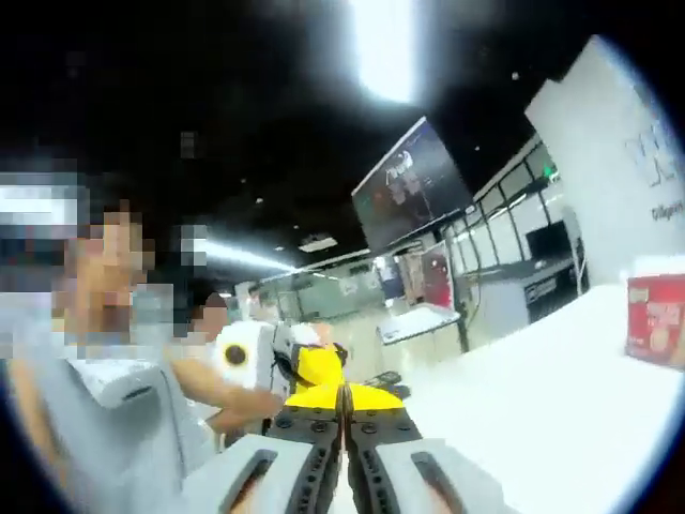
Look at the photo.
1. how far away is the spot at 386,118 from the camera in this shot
1.91 m.
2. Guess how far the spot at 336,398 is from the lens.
0.09 m.
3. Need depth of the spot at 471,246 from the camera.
5.10 m.
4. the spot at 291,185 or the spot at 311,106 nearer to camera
The spot at 311,106.
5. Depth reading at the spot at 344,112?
1.76 m.
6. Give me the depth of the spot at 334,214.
4.04 m.
